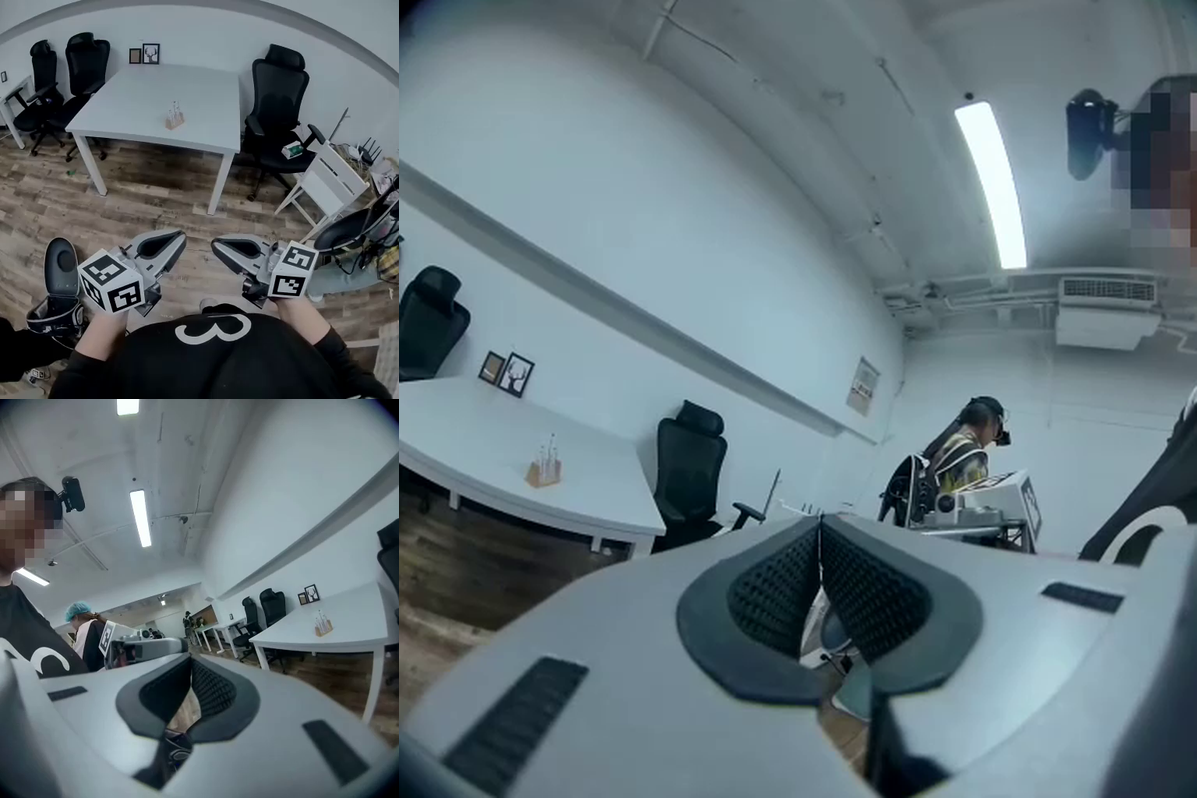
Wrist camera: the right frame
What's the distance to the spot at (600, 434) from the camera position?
Maybe 119.2 centimeters.

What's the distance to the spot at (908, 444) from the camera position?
Maybe 259.2 centimeters.

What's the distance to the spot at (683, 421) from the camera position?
Maybe 144.7 centimeters.

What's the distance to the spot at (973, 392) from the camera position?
Maybe 233.4 centimeters.

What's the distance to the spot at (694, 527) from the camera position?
Maybe 138.8 centimeters.

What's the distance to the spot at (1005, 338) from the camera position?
Maybe 228.9 centimeters.

